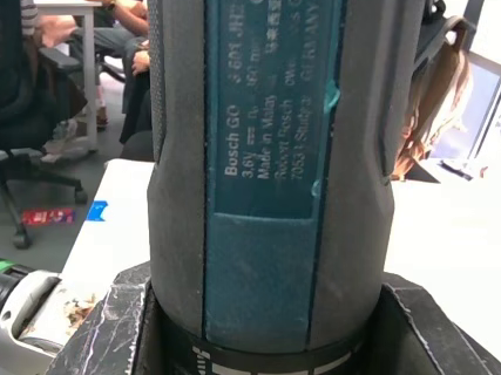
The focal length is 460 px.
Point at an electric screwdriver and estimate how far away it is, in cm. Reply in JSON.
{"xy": [284, 43], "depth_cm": 5.5}
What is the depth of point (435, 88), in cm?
116.9
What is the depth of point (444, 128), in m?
1.227
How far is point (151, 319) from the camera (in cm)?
7.0
